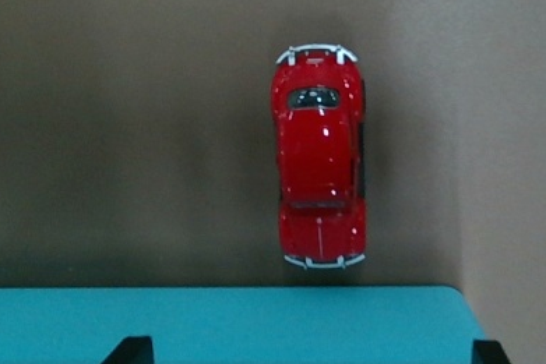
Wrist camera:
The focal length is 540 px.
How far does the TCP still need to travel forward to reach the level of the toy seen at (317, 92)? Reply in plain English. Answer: The remaining forward travel before the fingers are even with the toy seen at (317, 92) is 9.4 cm.
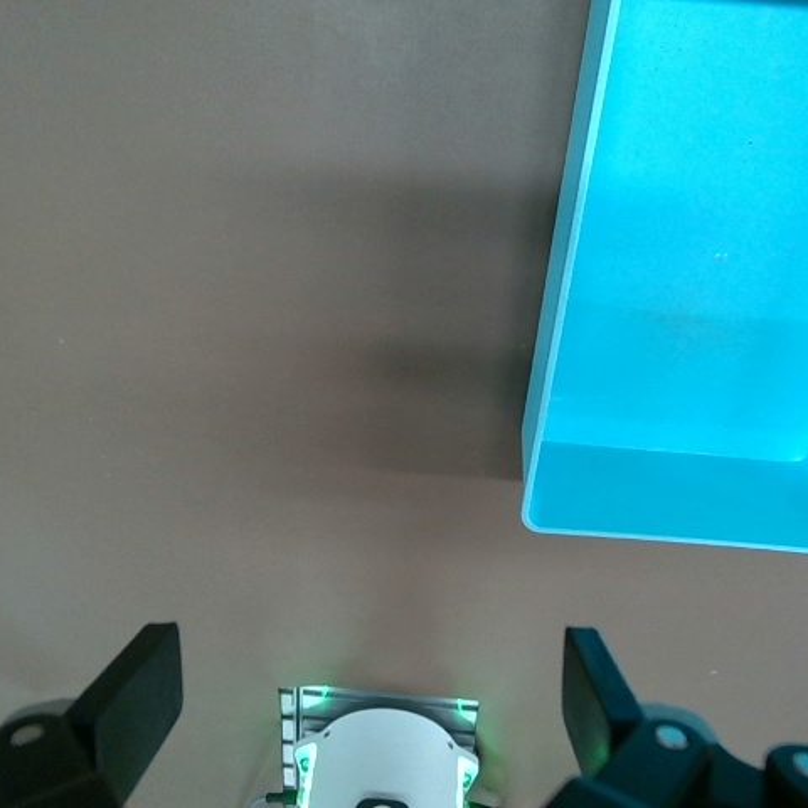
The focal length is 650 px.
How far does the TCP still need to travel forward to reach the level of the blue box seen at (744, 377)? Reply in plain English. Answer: The remaining forward travel before the fingers are even with the blue box seen at (744, 377) is 30.8 cm.
